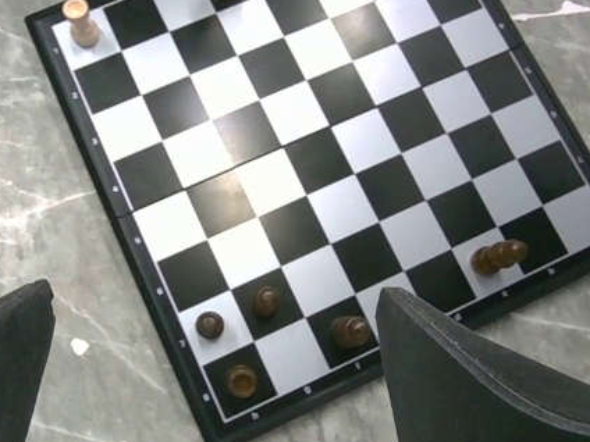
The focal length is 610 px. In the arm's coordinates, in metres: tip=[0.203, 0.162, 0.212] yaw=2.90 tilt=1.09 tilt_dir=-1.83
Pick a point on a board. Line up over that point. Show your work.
Board: at (329, 138)
Going straight down, the gripper lands at: (214, 333)
Offset right in the image ≈ 0.066 m
Offset up in the image ≈ 0.115 m
Image right, in the arm's axes = (cos(yaw), sin(yaw)) = (cos(2.90), sin(2.90)) = (-0.971, 0.239)
Image up, in the arm's axes = (-sin(yaw), cos(yaw)) = (-0.239, -0.971)
Move = offset right × image right + offset up × image up = 0.066 × (-0.971, 0.239) + 0.115 × (-0.239, -0.971) = (-0.092, -0.096) m
Target = tip + move = (0.203, 0.162) + (-0.092, -0.096) = (0.111, 0.066) m
Length of the move = √((-0.092)² + (-0.096)²) = 0.133 m
Lined up before moving (within 0.02 m)? 0.133 ≥ 0.02, so no
